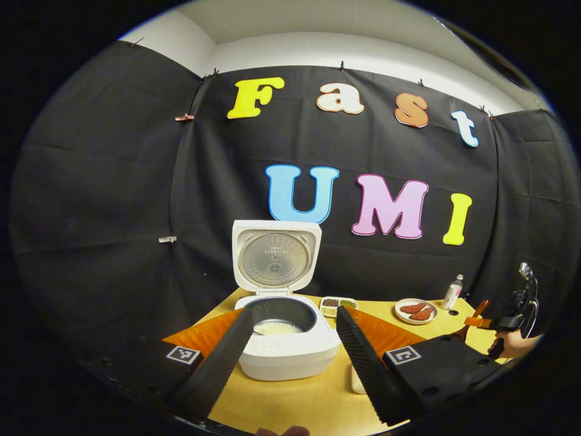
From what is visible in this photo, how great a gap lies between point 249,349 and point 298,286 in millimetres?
318

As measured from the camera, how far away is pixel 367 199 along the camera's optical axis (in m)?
0.81

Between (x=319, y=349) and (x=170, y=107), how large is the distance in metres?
1.29

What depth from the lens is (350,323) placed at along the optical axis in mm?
108

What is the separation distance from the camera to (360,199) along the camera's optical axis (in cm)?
82.2

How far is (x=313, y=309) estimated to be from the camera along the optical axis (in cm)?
49.9

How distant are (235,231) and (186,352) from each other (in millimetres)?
430

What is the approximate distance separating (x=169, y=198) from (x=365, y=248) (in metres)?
1.02

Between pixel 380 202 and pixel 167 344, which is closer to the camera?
pixel 167 344

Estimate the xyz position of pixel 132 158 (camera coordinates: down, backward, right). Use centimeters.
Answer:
(-30.4, -61.2, -70.4)

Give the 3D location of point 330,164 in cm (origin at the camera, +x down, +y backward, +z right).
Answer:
(-27.7, -83.5, 18.2)

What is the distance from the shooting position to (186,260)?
0.93 meters

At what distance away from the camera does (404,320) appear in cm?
55.4

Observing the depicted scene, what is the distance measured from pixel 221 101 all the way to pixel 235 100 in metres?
0.09

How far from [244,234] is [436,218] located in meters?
0.88

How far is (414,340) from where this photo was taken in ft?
0.23

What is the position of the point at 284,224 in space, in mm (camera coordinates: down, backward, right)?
(19, -502, -15)

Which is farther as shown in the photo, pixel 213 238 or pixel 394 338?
pixel 213 238

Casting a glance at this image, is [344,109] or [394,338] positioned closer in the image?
[394,338]

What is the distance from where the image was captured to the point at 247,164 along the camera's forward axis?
35.10 inches

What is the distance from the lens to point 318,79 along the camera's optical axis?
802mm
